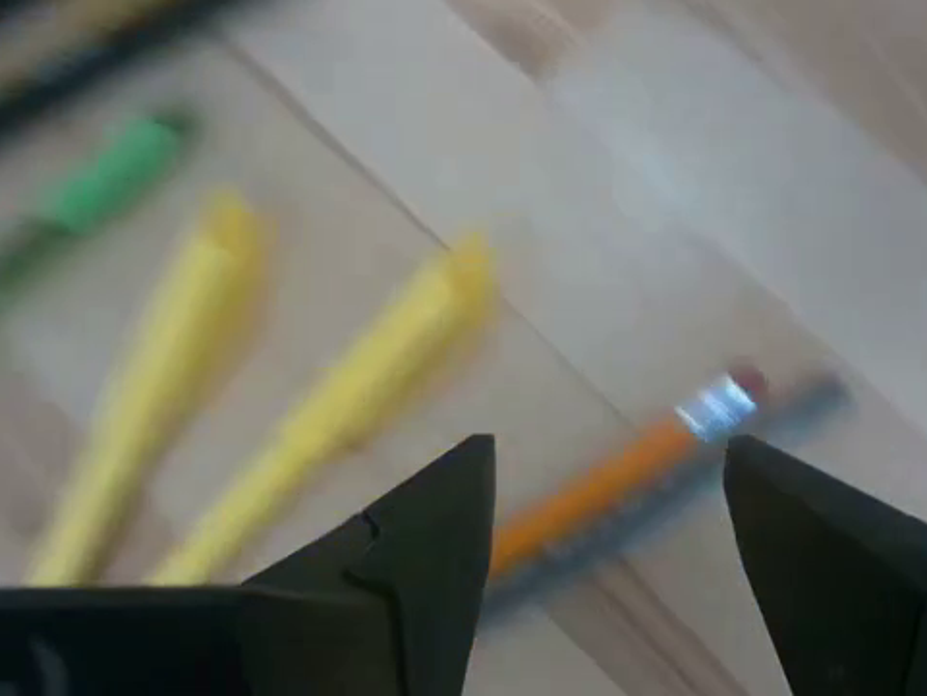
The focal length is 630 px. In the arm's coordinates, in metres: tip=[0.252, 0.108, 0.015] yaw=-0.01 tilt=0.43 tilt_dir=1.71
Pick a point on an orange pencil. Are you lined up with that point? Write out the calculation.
Orange pencil: at (707, 416)
Going straight down, the gripper lands at: (608, 445)
Gap right in the image ≈ 0.022 m
Gap up in the image ≈ 0.006 m
Image right, in the arm's axes = (cos(yaw), sin(yaw)) = (cos(-0.01), sin(-0.01)) = (1.000, -0.010)
Image up, in the arm's axes = (-sin(yaw), cos(yaw)) = (0.010, 1.000)
Move = gap right · image right + gap up · image up = 0.022 · (1.000, -0.010) + 0.006 · (0.010, 1.000) = (0.022, 0.006) m
Target = tip + move = (0.252, 0.108) + (0.022, 0.006) = (0.274, 0.114) m
Length of the move = √(0.022² + 0.006²) = 0.023 m
Lined up (within 0.02 m)? 0.023 ≥ 0.02, so no
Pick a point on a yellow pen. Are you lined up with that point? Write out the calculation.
Yellow pen: at (441, 306)
Going straight down, the gripper lands at: (608, 445)
Gap right in the image ≈ -0.039 m
Gap up in the image ≈ 0.032 m
Image right, in the arm's axes = (cos(yaw), sin(yaw)) = (cos(-0.01), sin(-0.01)) = (1.000, -0.010)
Image up, in the arm's axes = (-sin(yaw), cos(yaw)) = (0.010, 1.000)
Move = gap right · image right + gap up · image up = -0.039 · (1.000, -0.010) + 0.032 · (0.010, 1.000) = (-0.039, 0.032) m
Target = tip + move = (0.252, 0.108) + (-0.039, 0.032) = (0.213, 0.140) m
Length of the move = √((-0.039)² + 0.032²) = 0.050 m
Lined up (within 0.02 m)? 0.050 ≥ 0.02, so no
